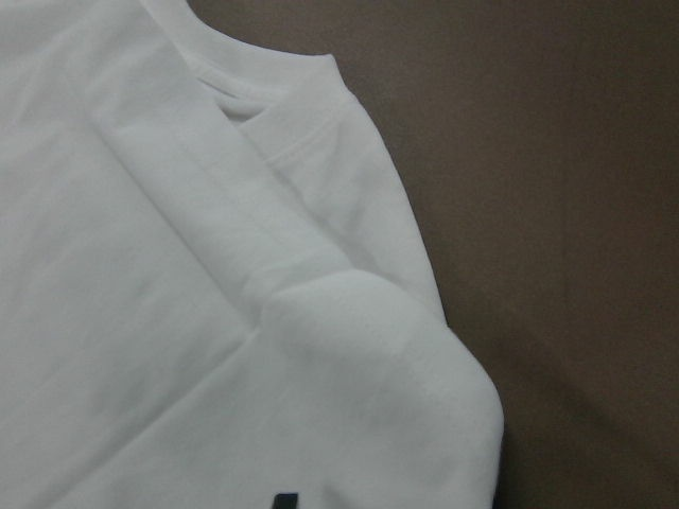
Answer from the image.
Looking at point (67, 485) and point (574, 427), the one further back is point (67, 485).
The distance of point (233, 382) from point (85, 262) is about 0.086 meters.
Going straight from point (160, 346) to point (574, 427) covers 0.147 meters.
